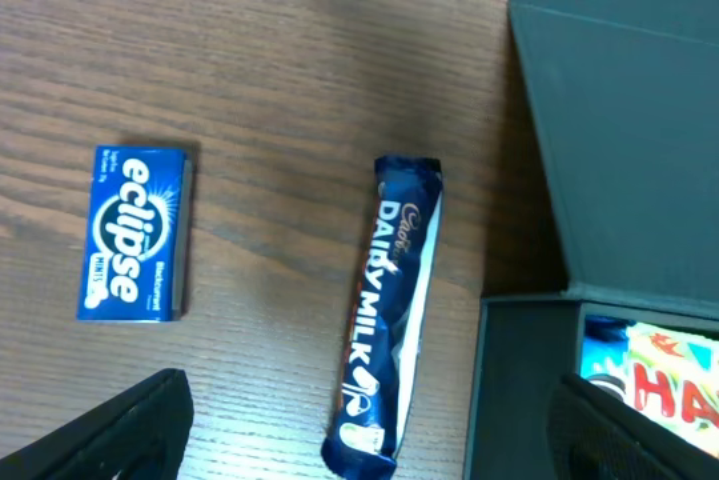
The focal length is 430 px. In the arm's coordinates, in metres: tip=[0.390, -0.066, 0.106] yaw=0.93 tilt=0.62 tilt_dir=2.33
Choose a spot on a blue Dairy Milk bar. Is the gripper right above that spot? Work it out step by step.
Blue Dairy Milk bar: pixel (389, 314)
Spot straight below the gripper: (333, 347)
Offset right in the picture ≈ 0.022 m
Offset up in the picture ≈ 0.017 m
Picture right, in the arm's axes = (cos(yaw), sin(yaw)) = (cos(0.93), sin(0.93)) = (0.598, 0.802)
Picture up, in the arm's axes = (-sin(yaw), cos(yaw)) = (-0.802, 0.598)
Move = offset right · picture right + offset up · picture up = 0.022 · (0.598, 0.802) + 0.017 · (-0.802, 0.598) = (0.000, 0.028) m
Target = tip + move = (0.390, -0.066) + (0.000, 0.028) = (0.390, -0.038) m
Length of the move = √(0.000² + 0.028²) = 0.028 m
Lined up (within 0.02 m)? 0.028 ≥ 0.02, so no
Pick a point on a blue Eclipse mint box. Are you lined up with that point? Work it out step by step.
Blue Eclipse mint box: pixel (137, 232)
Spot straight below the gripper: (333, 347)
Offset right in the picture ≈ -0.086 m
Offset up in the picture ≈ 0.050 m
Picture right, in the arm's axes = (cos(yaw), sin(yaw)) = (cos(0.93), sin(0.93)) = (0.598, 0.802)
Picture up, in the arm's axes = (-sin(yaw), cos(yaw)) = (-0.802, 0.598)
Move = offset right · picture right + offset up · picture up = -0.086 · (0.598, 0.802) + 0.050 · (-0.802, 0.598) = (-0.092, -0.039) m
Target = tip + move = (0.390, -0.066) + (-0.092, -0.039) = (0.298, -0.105) m
Length of the move = √((-0.092)² + (-0.039)²) = 0.100 m
Lined up (within 0.02 m)? 0.100 ≥ 0.02, so no
